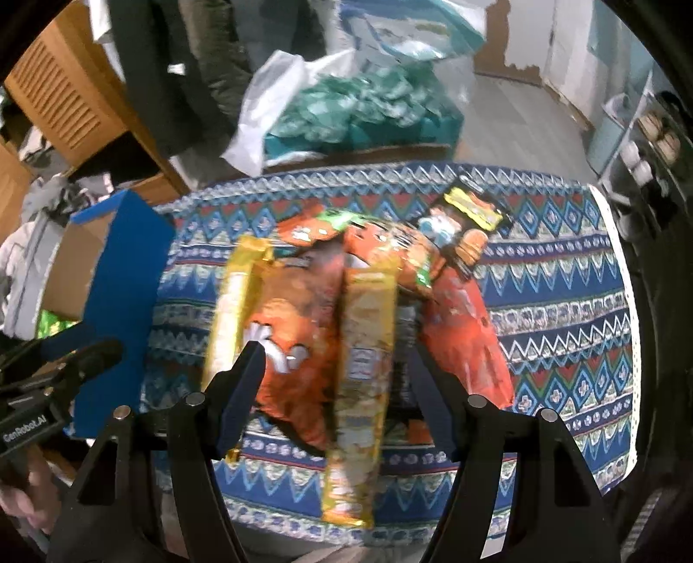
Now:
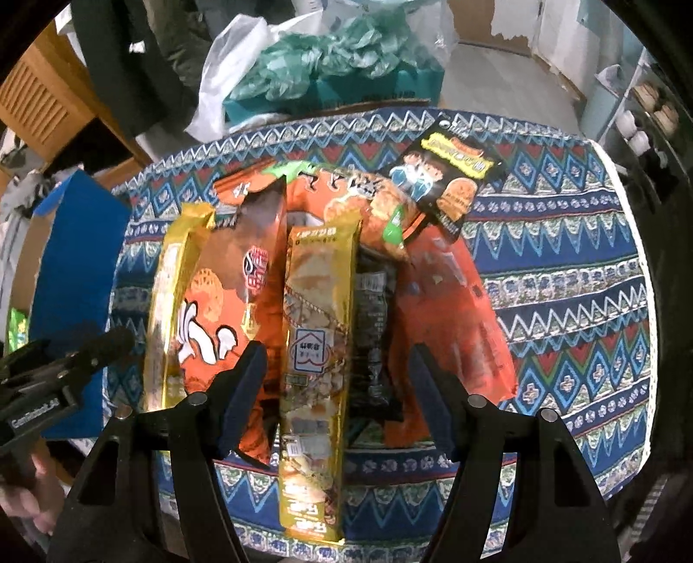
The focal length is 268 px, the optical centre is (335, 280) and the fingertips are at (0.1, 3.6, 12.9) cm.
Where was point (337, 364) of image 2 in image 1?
[382, 373]
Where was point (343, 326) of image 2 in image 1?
[388, 346]
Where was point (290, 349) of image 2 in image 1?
[345, 362]
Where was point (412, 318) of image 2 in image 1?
[434, 342]
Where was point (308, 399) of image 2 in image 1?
[358, 400]
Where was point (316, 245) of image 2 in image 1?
[368, 285]
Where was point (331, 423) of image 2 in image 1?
[374, 418]
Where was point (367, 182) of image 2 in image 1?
[404, 235]
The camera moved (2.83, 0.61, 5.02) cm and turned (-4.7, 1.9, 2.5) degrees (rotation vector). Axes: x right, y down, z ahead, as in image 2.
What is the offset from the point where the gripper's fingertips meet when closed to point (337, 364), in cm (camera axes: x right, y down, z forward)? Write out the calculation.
In image 1: (382, 373)
Lens distortion: too large to triangulate
Estimated depth ≈ 13.4 cm
Right of the camera = (x − centre x) × depth / focal length = (337 − 335) × 13.4 / 268 = 0.1 cm
Down from the camera = (y − centre y) × depth / focal length = (364 − 280) × 13.4 / 268 = 4.2 cm
From the fingertips = (right, down, depth) − fingertips = (0.1, 4.2, 13.4) − (0.1, 3.6, 12.9) = (0.0, 0.6, 0.5) cm
Between the fingers? yes
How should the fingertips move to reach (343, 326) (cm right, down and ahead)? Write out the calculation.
In image 1: (388, 346)
Lens distortion: too large to triangulate
Estimated depth ≈ 13.7 cm
Right of the camera = (x − centre x) × depth / focal length = (343 − 335) × 13.7 / 268 = 0.4 cm
Down from the camera = (y − centre y) × depth / focal length = (326 − 280) × 13.7 / 268 = 2.4 cm
From the fingertips = (right, down, depth) − fingertips = (0.4, 2.4, 13.7) − (0.1, 3.6, 12.9) = (0.3, -1.2, 0.8) cm
Between the fingers? maybe
